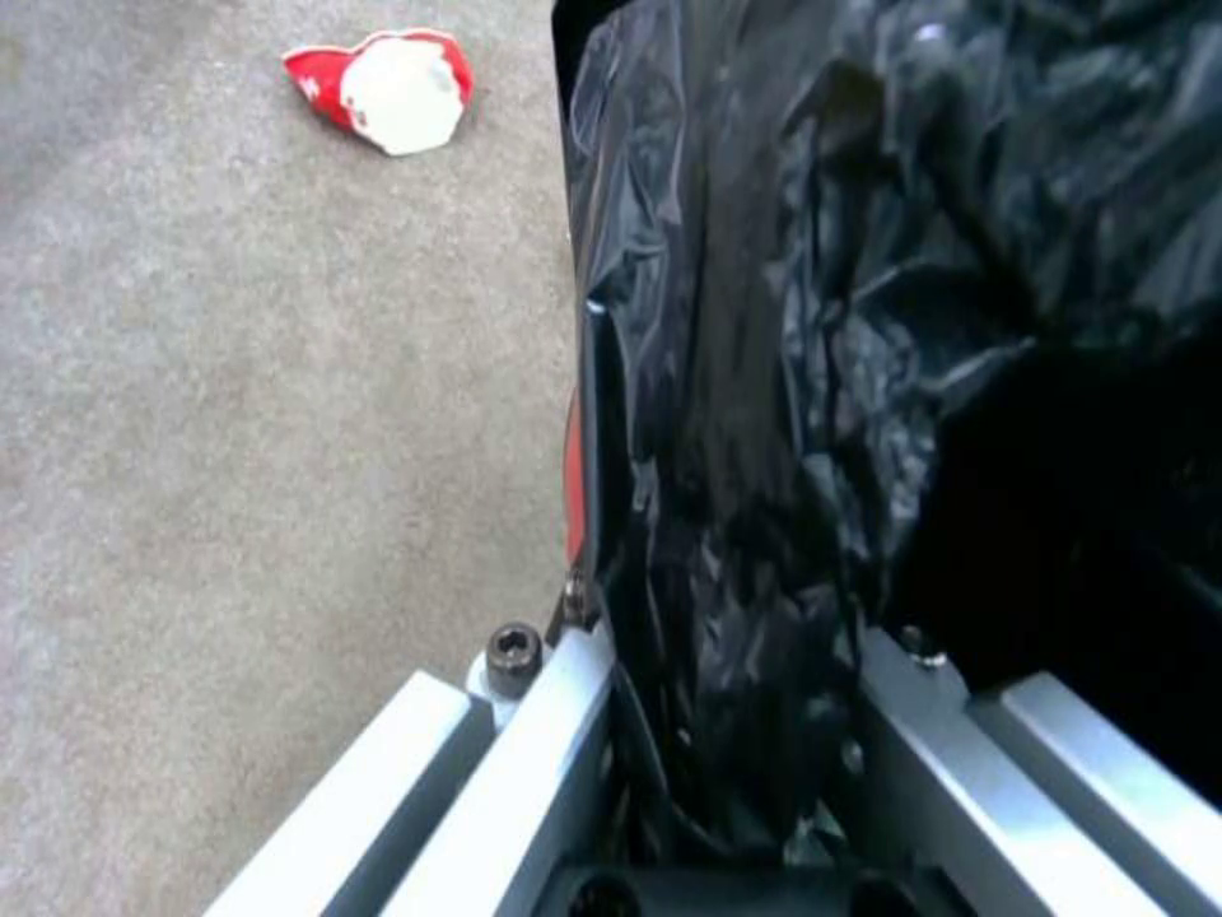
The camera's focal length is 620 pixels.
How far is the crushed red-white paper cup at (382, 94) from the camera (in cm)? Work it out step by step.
Physical size ≈ 14.3 cm
Edge pixels: (315, 109), (472, 76)
Apparent size = √((472 − 315)² + (109 − 76)²) = 160 px
Distance = focal length × physical size ÷ apparent size = 620 × 14.3 ÷ 160 = 55.4 cm
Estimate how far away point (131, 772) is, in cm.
33.8
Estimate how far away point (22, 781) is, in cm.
32.4
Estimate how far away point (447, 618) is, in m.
0.420
